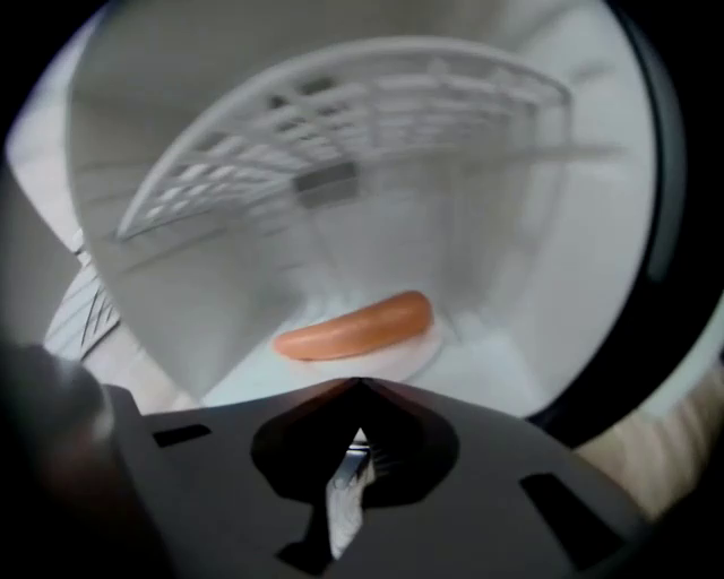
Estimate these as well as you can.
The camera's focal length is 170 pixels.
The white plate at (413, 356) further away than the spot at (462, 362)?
Yes

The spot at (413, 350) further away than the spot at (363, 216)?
No

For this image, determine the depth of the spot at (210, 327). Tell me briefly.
From the viewpoint of this photo, the spot at (210, 327) is 151 millimetres away.

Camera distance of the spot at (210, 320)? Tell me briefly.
The distance from the camera to the spot at (210, 320) is 152 millimetres.

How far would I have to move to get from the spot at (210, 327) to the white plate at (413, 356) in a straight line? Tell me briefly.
From the spot at (210, 327) to the white plate at (413, 356) it is 219 millimetres.

